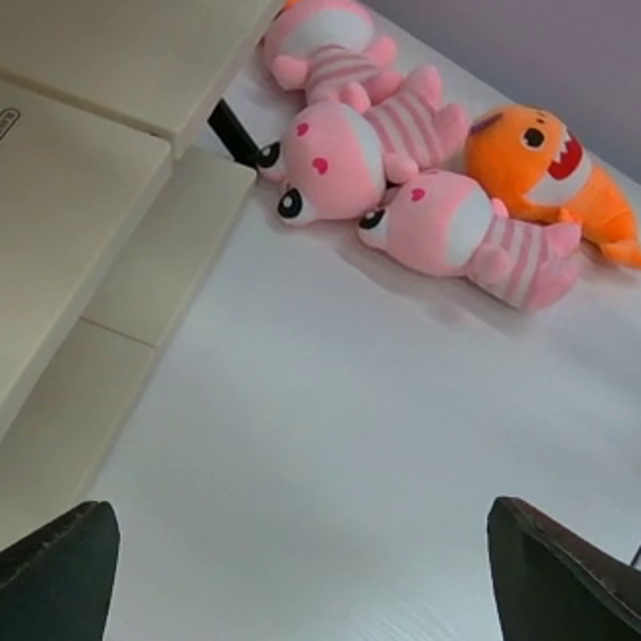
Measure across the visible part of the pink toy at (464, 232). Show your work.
Physical size ≈ 18.6 cm
Edge pixels: (386, 203), (578, 275)
Apparent size = √((578 − 386)² + (275 − 203)²) = 205 px
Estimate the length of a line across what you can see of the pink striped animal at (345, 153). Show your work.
Physical size ≈ 18.8 cm
Edge pixels: (280, 197), (440, 91)
Apparent size = √((440 − 280)² + (197 − 91)²) = 192 px
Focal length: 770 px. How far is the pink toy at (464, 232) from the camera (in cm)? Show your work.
Depth = focal length × physical size / apparent size = 770 × 18.6 / 205 = 69.9 cm
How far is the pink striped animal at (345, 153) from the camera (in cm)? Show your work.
Depth = focal length × physical size / apparent size = 770 × 18.8 / 192 = 75.4 cm
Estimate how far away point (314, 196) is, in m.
0.71
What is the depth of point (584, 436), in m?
0.69
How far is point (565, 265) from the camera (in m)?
0.70
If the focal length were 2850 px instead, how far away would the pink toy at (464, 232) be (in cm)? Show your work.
Depth = focal length × physical size / apparent size = 2850 × 18.6 / 205 = 258.6 cm
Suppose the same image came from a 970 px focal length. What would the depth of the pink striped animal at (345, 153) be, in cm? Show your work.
Depth = focal length × physical size / apparent size = 970 × 18.8 / 192 = 95.0 cm
